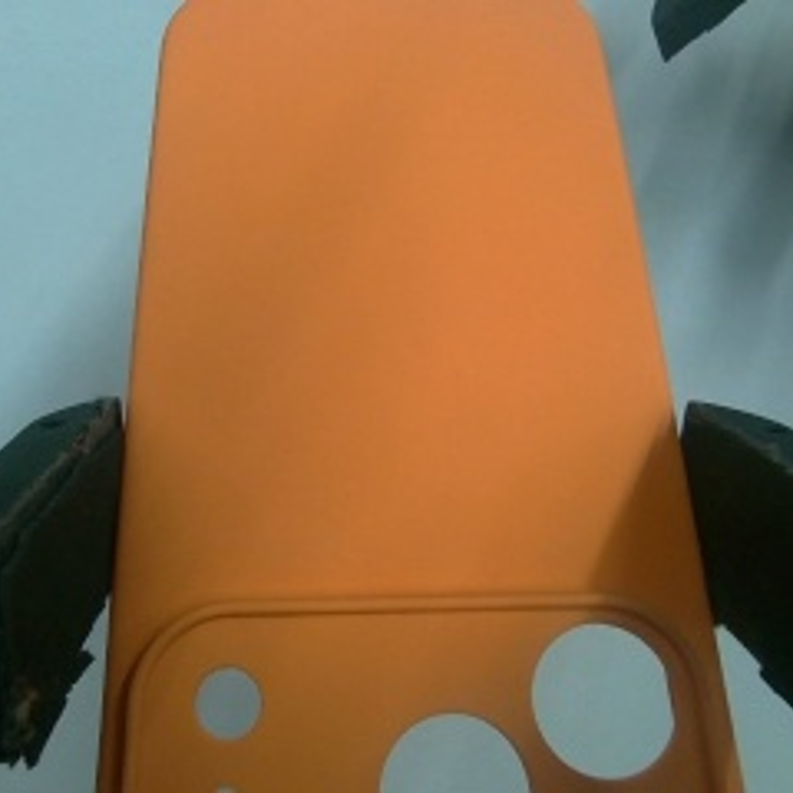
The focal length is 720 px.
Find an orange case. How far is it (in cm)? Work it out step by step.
Location: (408, 487)
Edges: (130, 396), (669, 396)
Span in the image = 669 - 130 = 539 px
Physical span ≈ 6.6 cm
Distance from the camera = focal length · physical span / span in the image = 720 · 6.6 / 539 = 8.8 cm
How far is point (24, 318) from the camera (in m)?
0.223
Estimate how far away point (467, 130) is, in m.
0.101
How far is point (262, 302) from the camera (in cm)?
9.1
